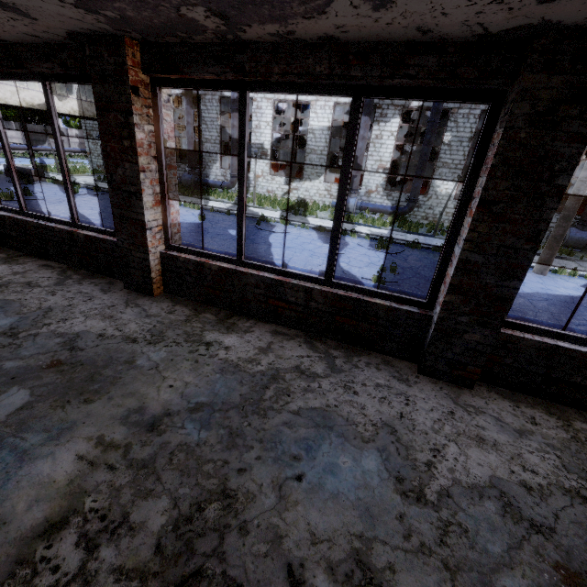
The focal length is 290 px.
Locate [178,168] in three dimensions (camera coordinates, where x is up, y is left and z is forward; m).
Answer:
(11.01, 10.12, 25.81)

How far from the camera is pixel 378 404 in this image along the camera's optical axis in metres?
3.00

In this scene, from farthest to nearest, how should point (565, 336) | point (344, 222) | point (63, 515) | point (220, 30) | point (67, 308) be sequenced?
point (344, 222) > point (67, 308) > point (565, 336) > point (220, 30) > point (63, 515)

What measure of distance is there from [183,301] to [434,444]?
147 inches

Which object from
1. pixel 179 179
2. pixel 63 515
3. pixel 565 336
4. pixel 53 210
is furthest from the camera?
pixel 179 179

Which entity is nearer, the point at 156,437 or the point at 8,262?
the point at 156,437

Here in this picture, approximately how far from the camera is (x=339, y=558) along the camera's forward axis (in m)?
1.81

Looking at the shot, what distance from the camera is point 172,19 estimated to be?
8.71 feet

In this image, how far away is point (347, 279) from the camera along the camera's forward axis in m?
5.86

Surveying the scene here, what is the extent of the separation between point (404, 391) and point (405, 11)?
10.8 feet

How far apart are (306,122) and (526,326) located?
40.1m

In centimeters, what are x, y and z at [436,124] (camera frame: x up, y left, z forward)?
(1005, -847, 1744)

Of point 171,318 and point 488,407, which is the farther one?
point 171,318

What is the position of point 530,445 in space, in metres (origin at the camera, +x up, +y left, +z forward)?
(-1.41, -2.20, 2.72)

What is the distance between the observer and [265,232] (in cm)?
1384

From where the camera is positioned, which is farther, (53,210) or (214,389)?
(53,210)

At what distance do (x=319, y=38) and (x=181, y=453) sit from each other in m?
3.82

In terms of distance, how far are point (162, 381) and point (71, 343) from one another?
1321 millimetres

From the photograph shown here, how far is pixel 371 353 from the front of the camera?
3.79 meters

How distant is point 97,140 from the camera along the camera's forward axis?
90.8 feet

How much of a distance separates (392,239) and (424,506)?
43.3 feet

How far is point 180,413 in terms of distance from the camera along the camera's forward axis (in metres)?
2.66

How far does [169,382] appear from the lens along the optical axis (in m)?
2.99
